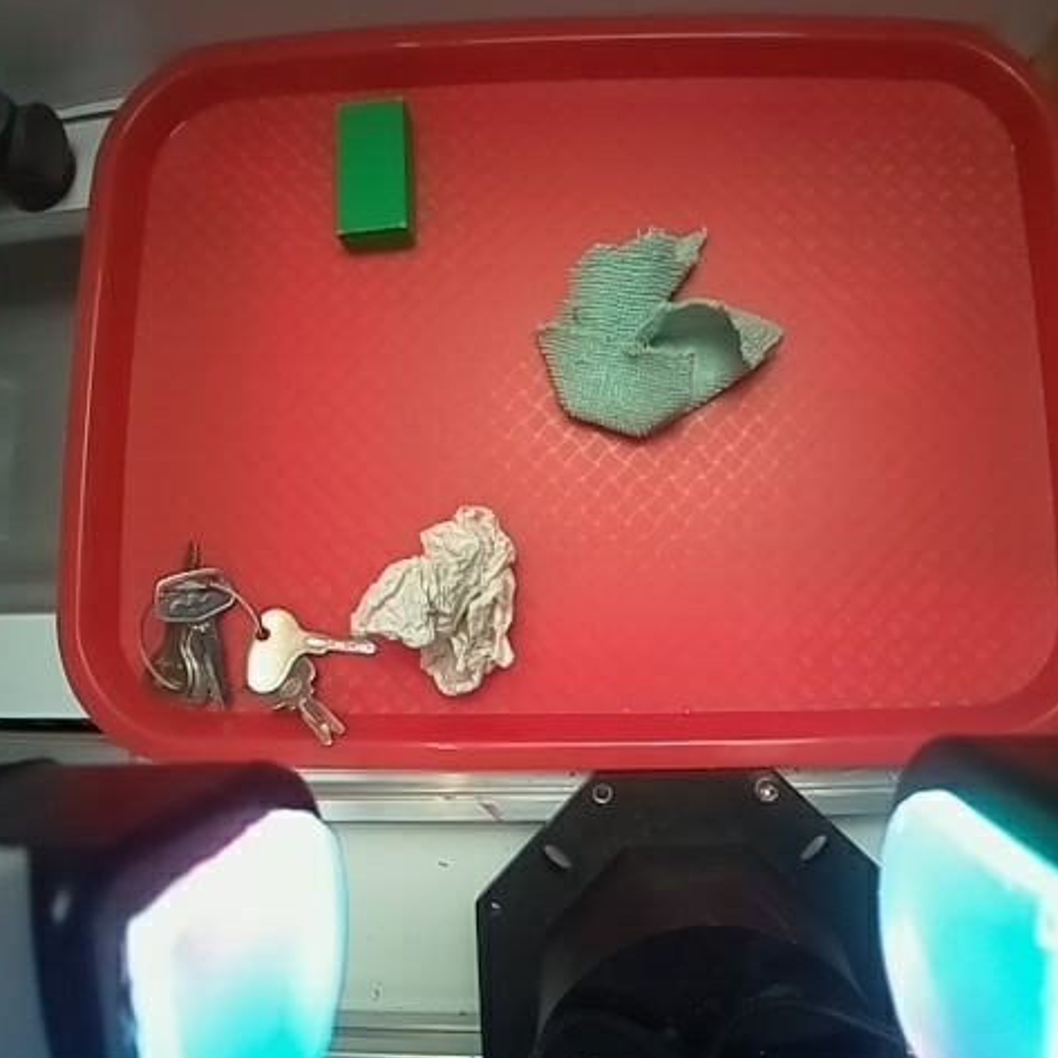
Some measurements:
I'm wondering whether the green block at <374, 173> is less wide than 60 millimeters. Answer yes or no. Yes
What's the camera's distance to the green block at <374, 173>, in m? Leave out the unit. 0.309
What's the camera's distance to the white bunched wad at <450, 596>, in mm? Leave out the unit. 286
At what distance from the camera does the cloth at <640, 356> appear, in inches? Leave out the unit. 11.8
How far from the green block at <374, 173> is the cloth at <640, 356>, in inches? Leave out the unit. 5.5
